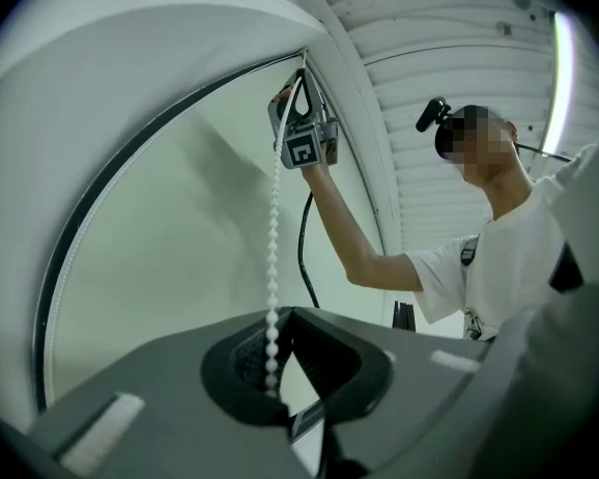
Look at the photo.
Question: hey which is further back, point (221, 289) or point (432, 201)
Answer: Point (432, 201)

Question: Camera-to-point (319, 184) range? I need it in cm.
Answer: 29.5 centimetres

Question: I'm wondering how far point (160, 158) is from point (183, 279). I need it in cm.
Answer: 19.7 centimetres

Question: Point (160, 158) or point (421, 158): which one is nearer the camera?
Answer: Point (160, 158)

Question: Give me the range from the camera to point (183, 279). I need it in cm.
Answer: 21.0 centimetres

